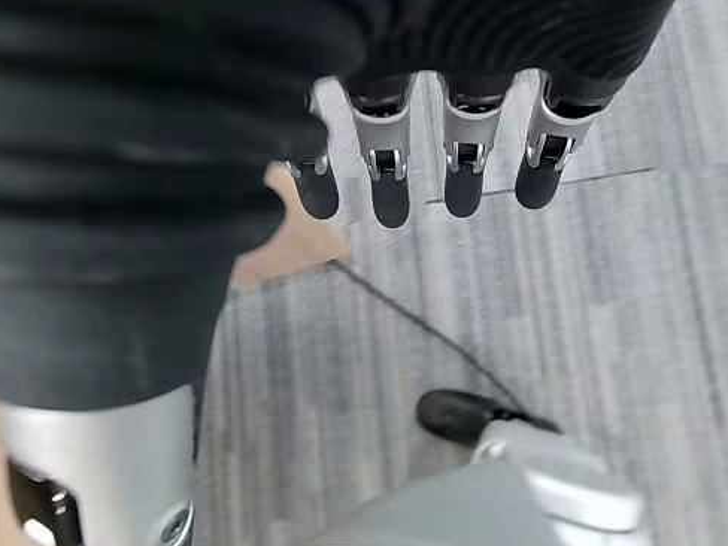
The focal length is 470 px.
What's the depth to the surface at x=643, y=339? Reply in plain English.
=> That's 0.590 metres.
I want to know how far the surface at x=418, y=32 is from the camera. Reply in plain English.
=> About 0.075 metres.
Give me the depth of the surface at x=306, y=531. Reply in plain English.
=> About 0.604 metres.
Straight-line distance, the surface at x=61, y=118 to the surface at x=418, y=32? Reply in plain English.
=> My estimate is 0.051 metres.
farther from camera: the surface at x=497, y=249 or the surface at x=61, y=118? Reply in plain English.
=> The surface at x=497, y=249 is the farther one.
